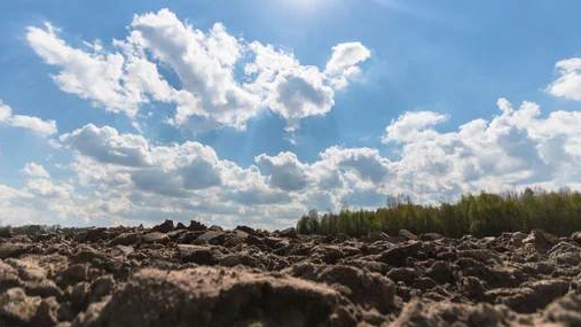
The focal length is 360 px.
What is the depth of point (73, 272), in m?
3.092
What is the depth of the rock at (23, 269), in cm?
303.1
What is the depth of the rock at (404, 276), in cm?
334.6
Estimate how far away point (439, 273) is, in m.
3.467
